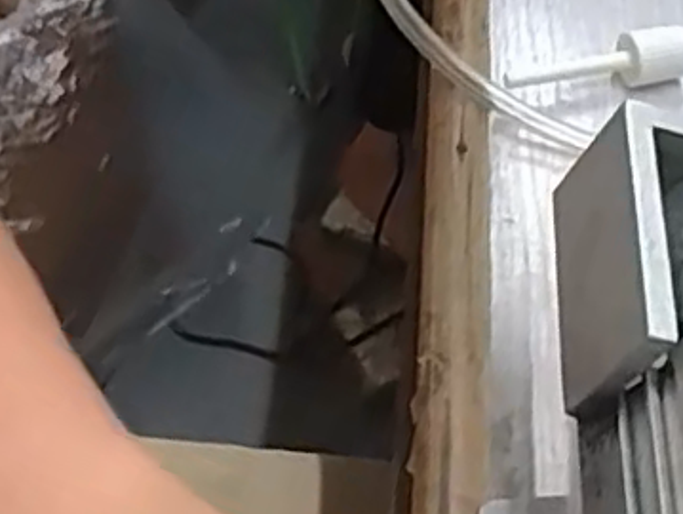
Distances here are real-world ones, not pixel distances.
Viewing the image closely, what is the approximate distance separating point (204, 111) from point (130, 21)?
0.105m

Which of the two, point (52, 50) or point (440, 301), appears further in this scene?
point (52, 50)

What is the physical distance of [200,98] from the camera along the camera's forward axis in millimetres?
981

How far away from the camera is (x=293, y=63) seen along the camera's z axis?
1329 millimetres

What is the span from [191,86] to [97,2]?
0.758 feet

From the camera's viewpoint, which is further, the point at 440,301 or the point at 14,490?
the point at 440,301

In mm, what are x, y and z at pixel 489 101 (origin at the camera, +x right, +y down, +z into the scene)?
(49, -51, 348)

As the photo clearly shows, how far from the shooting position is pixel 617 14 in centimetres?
38.0

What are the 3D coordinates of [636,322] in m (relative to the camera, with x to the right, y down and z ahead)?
(0.056, 0.013, 0.203)

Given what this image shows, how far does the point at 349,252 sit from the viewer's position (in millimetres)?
1165

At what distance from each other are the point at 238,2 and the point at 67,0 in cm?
60.8

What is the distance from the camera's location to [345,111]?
136.6 centimetres

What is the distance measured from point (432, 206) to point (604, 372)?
0.125 m

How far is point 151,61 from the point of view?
975 millimetres

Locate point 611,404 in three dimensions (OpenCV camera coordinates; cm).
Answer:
(5.6, 3.0, 22.0)

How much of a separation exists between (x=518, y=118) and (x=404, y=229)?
2.329 feet

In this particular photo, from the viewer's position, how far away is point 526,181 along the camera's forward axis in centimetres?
33.9

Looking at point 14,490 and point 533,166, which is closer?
point 14,490

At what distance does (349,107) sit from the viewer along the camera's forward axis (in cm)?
136.7

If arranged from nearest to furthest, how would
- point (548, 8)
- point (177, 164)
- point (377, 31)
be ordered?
point (548, 8), point (177, 164), point (377, 31)

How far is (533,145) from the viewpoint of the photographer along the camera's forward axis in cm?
34.8

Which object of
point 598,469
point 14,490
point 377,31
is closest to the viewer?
point 14,490
